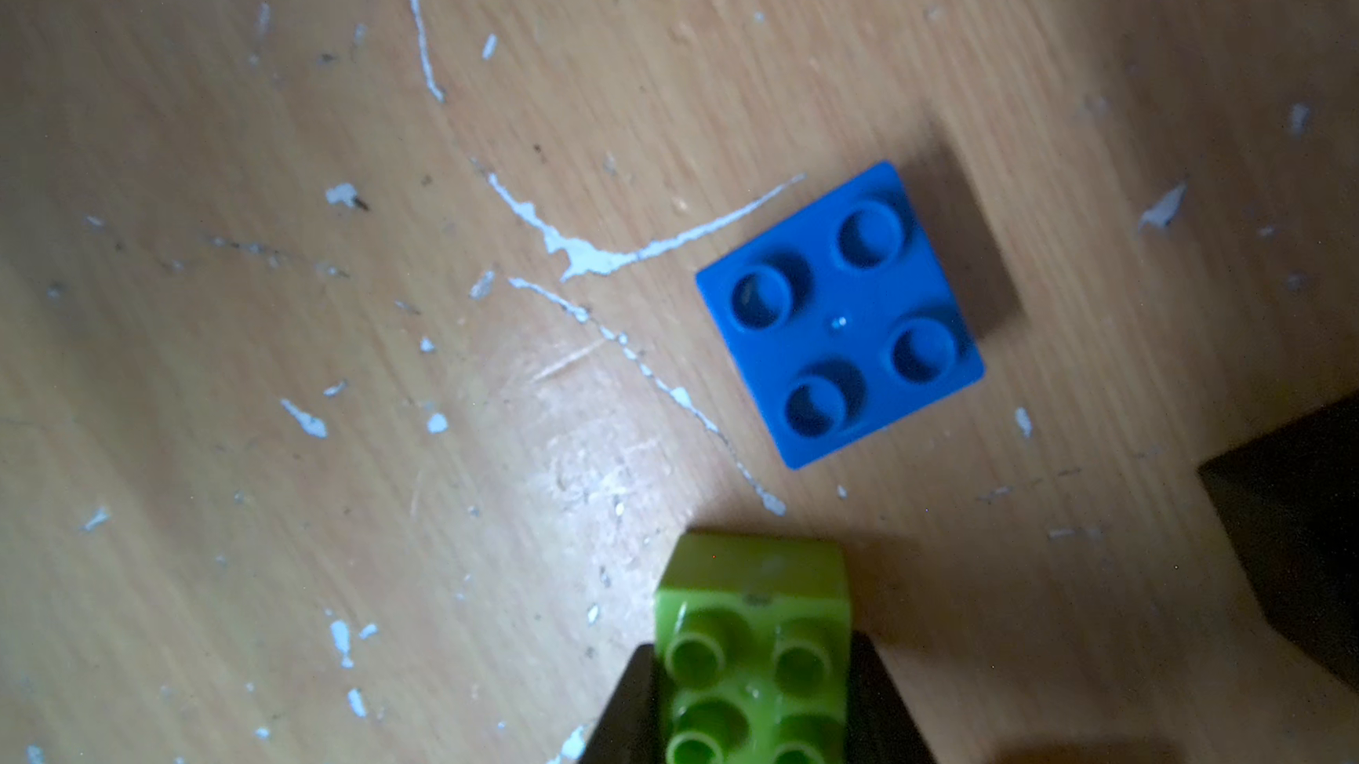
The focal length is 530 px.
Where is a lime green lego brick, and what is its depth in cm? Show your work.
Pixel: (752, 596)
Endpoints: (662, 659), (847, 669)
Size in the image = sqrt((847 - 662)^2 + (669 - 659)^2) = 185 px
Physical size ≈ 2.9 cm
Distance from the camera = focal length * physical size / size in the image = 530 * 2.9 / 185 = 8.3 cm
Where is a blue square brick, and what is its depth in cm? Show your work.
Pixel: (830, 299)
Endpoints: (738, 366), (940, 266)
Size in the image = sqrt((940 - 738)^2 + (366 - 266)^2) = 225 px
Physical size ≈ 3.0 cm
Distance from the camera = focal length * physical size / size in the image = 530 * 3.0 / 225 = 7.1 cm
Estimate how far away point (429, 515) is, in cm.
11.0
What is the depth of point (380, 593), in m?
0.115
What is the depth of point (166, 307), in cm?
11.2
